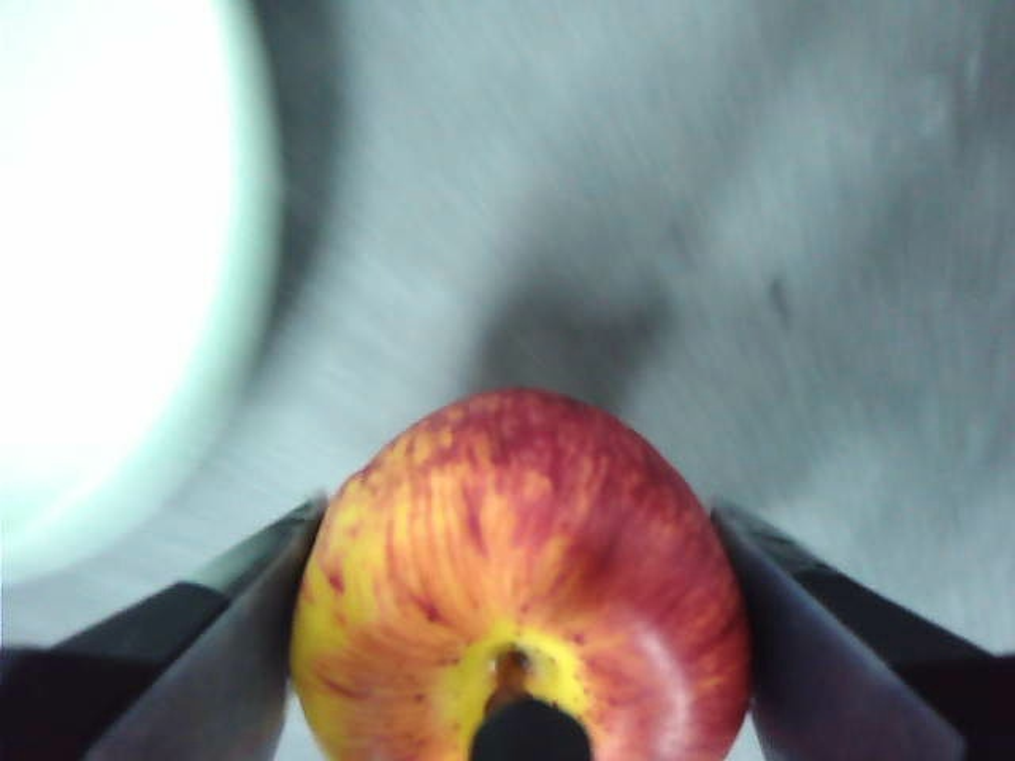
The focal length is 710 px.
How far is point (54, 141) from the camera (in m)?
0.162
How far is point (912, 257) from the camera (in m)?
0.159
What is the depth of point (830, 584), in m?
0.099
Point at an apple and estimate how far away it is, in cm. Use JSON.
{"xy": [519, 550], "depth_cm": 9.0}
